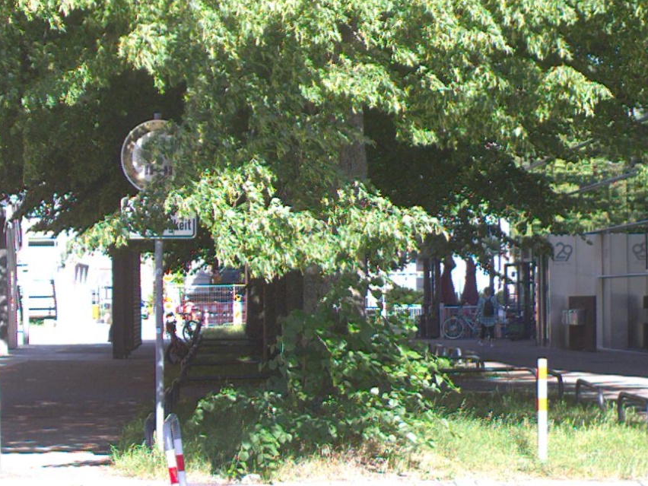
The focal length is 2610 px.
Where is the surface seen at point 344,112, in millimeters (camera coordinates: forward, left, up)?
(21358, -165, 1056)

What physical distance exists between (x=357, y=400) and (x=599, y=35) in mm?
3533

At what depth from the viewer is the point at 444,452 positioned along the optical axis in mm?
21092

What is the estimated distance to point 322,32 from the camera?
1749 cm

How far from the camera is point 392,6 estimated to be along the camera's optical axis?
704 inches

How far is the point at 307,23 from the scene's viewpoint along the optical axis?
1743 cm

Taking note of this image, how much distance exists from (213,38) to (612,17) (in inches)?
149

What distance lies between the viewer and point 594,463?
20.9 m

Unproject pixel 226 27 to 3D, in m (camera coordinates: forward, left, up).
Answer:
(17.39, 0.65, 1.42)

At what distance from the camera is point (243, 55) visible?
1770 cm

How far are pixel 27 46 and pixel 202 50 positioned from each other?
4.10 metres

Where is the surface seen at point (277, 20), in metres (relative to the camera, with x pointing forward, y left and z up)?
(17.60, 0.31, 1.49)

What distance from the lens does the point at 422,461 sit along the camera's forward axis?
2087 cm

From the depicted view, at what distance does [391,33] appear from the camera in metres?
17.8

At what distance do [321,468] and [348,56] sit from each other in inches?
161

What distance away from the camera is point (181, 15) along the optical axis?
768 inches
